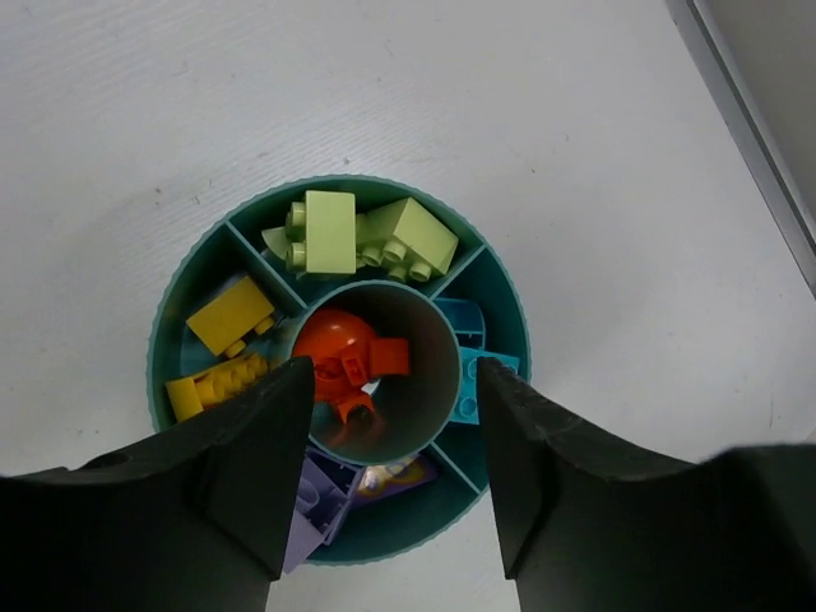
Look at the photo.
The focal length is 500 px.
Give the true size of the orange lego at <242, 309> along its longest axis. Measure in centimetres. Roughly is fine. About 3 cm.
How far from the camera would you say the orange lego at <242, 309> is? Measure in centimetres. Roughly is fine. About 21 cm.
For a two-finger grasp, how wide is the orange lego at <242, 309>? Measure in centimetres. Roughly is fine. About 2 cm.
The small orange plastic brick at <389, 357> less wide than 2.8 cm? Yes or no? Yes.
